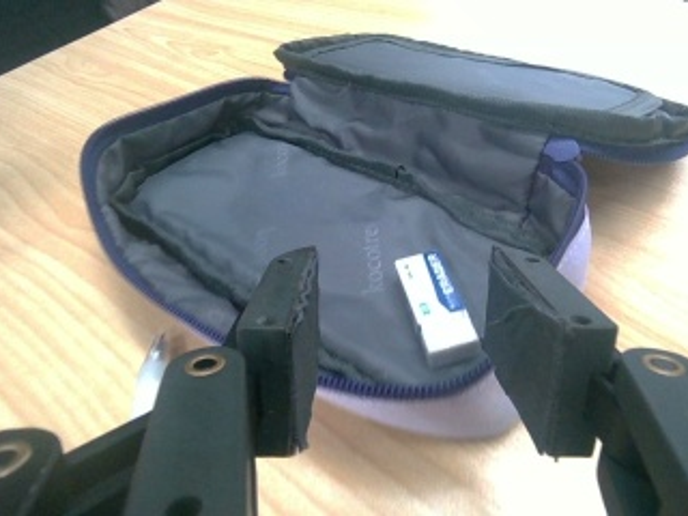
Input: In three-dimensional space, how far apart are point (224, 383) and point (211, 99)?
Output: My estimate is 22 cm.
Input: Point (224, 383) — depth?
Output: Roughly 6 cm.
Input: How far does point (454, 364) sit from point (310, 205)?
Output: Approximately 11 cm.
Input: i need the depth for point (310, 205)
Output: Close to 22 cm.
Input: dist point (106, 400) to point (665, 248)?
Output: roughly 23 cm
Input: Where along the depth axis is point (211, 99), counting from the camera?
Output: I'd estimate 25 cm.
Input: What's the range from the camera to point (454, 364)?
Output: Maybe 15 cm.
